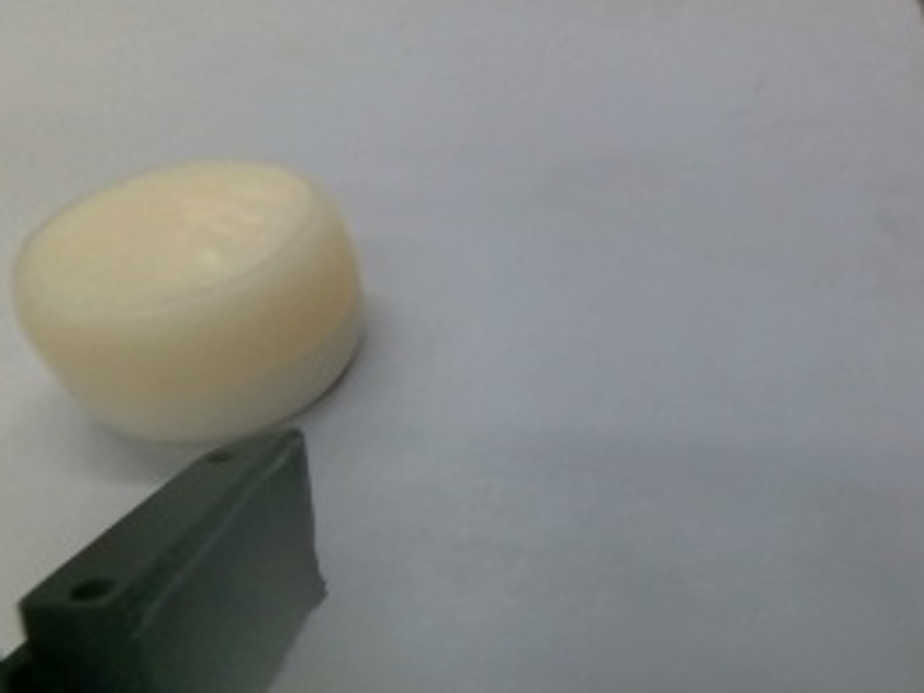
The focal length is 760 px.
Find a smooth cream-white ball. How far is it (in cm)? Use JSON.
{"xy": [183, 281], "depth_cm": 14.0}
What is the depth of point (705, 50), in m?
0.294
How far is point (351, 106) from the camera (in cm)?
26.8
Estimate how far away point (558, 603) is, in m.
0.135
